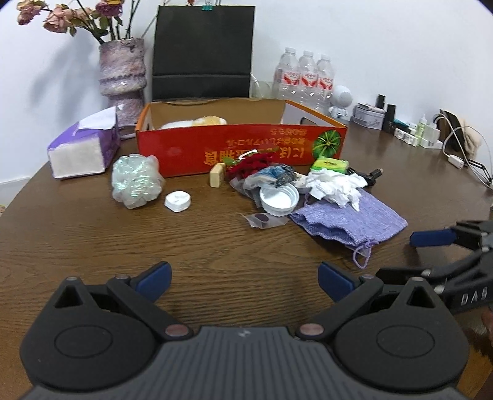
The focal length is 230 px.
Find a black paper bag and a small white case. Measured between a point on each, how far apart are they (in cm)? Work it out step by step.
Black paper bag: at (203, 52), depth ≈ 47.5 cm
Small white case: at (177, 200), depth ≈ 24.7 cm
Offset in the image plane ≈ 38.0 cm
Depth offset = 47.5 - 24.7 = 22.8 cm
Distance = √(offset in the image plane² + depth offset²) = √(38.0² + 22.8²) = 44.3 cm
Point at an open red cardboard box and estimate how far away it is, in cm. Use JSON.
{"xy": [239, 148], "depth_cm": 31.0}
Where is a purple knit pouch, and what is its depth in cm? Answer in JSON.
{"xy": [348, 220], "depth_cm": 22.5}
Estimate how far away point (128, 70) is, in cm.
44.0
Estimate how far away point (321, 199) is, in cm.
25.4
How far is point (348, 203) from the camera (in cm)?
26.5
